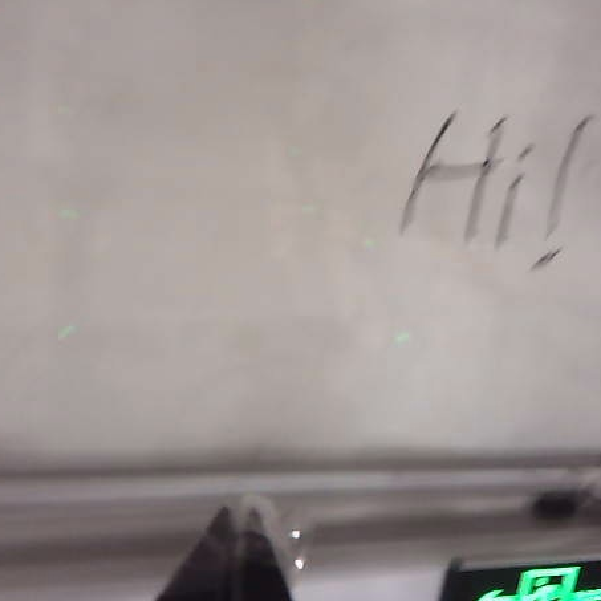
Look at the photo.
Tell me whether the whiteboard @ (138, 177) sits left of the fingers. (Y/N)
Y
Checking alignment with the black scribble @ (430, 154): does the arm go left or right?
right
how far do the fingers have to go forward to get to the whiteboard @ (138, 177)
29.5cm
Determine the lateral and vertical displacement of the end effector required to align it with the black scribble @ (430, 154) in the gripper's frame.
10.2cm right and 4.4cm down
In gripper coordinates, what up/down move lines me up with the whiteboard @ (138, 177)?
4.3cm down
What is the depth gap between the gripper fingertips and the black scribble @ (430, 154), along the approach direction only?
34.7cm
